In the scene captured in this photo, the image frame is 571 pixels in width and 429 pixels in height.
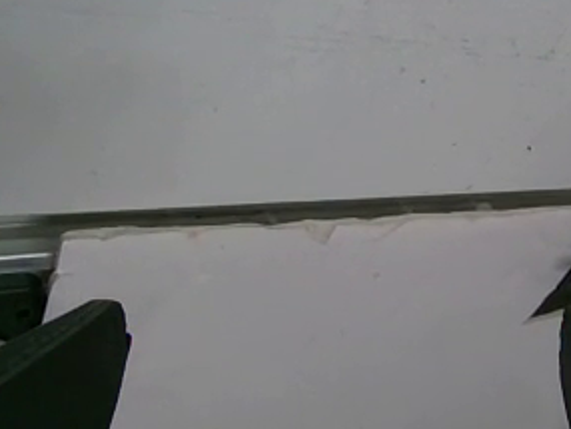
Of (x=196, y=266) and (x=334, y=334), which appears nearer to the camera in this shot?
(x=196, y=266)

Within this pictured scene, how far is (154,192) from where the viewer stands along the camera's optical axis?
0.337 meters

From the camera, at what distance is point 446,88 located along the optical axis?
380mm

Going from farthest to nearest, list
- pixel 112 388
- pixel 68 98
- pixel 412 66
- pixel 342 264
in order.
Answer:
pixel 342 264, pixel 412 66, pixel 68 98, pixel 112 388

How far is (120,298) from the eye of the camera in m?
0.367

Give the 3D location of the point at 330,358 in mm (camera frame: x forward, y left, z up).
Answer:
(504, -30, -93)

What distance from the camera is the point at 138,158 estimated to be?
0.320 metres

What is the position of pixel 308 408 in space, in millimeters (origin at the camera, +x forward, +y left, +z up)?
(543, -17, -134)

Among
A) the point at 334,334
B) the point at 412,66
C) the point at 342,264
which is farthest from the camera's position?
the point at 334,334

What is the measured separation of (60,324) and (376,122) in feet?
0.862

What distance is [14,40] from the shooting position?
263 mm

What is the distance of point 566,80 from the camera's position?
16.73 inches

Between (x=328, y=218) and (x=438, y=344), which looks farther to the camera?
(x=438, y=344)

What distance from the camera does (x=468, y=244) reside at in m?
0.489

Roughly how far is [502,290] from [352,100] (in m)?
0.266

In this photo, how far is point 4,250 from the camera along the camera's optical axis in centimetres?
32.0

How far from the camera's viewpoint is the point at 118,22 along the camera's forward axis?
0.274 meters

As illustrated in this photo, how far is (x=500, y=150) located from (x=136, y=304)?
218mm

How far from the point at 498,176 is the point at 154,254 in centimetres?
21.5

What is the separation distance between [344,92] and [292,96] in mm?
27

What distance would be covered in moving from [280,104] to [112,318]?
20.0 centimetres

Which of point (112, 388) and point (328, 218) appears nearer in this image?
point (112, 388)

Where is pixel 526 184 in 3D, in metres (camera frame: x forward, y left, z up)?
(0.483, -0.152, 0.019)
